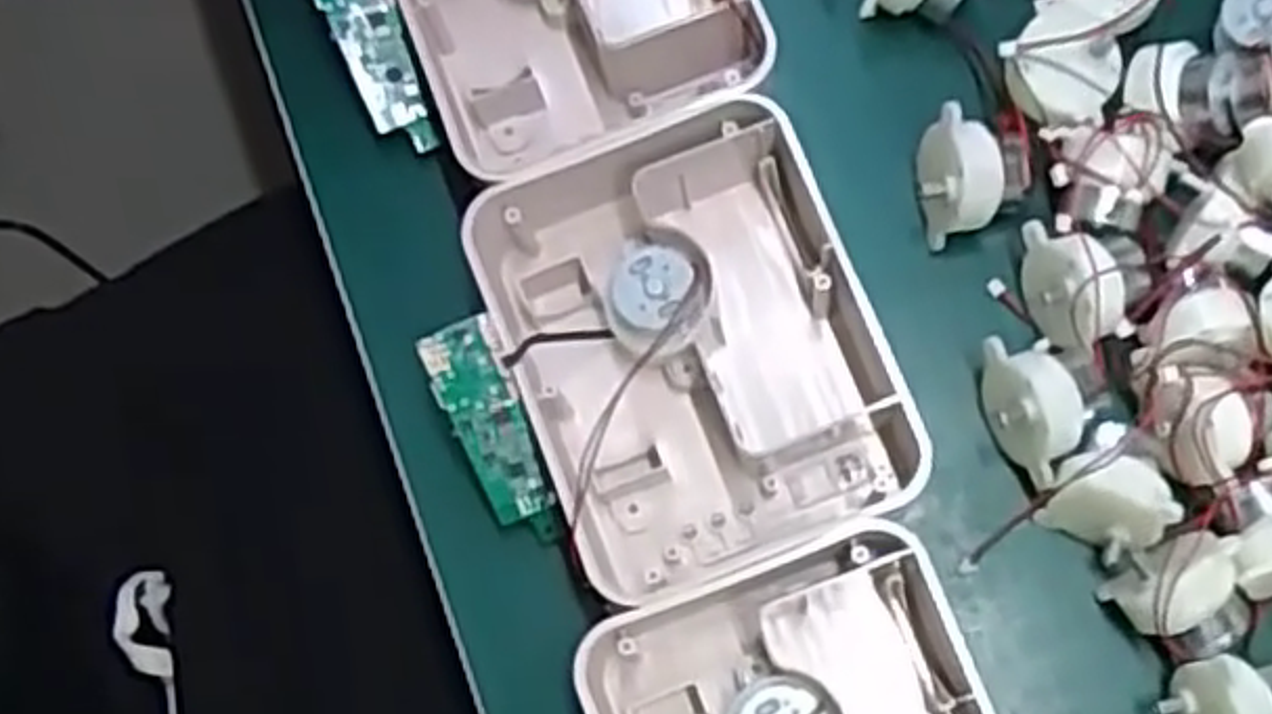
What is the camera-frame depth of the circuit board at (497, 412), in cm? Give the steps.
Edges: (448, 325), (543, 535)
Actual span across the view ~ 6.6 cm
Apparent span = sqrt((543 - 448)**2 + (535 - 325)**2) = 230 px
Focal length ~ 1340 px
Distance = focal length * actual span / apparent span = 1340 * 6.6 / 230 = 38.5 cm
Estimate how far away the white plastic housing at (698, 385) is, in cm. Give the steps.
Edges: (613, 144), (773, 558)
Actual span across the view ~ 12.9 cm
Apparent span = sqrt((773 - 613)**2 + (558 - 144)**2) = 444 px
Distance = focal length * actual span / apparent span = 1340 * 12.9 / 444 = 38.9 cm
